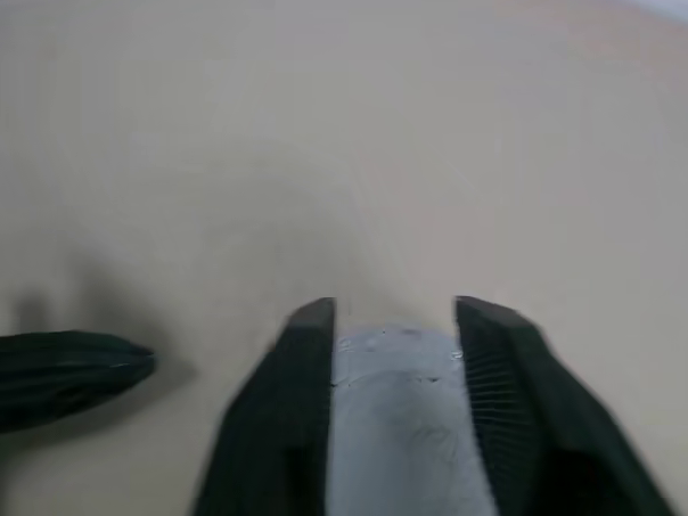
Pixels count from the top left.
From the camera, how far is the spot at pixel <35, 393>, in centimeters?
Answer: 15.8 centimeters
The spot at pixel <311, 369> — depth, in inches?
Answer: 2.7 inches
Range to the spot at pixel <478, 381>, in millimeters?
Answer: 84 millimeters
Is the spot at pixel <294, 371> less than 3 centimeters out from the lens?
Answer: no
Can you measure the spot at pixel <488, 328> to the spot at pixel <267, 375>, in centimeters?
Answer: 4.1 centimeters
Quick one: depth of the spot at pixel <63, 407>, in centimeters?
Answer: 16.3 centimeters
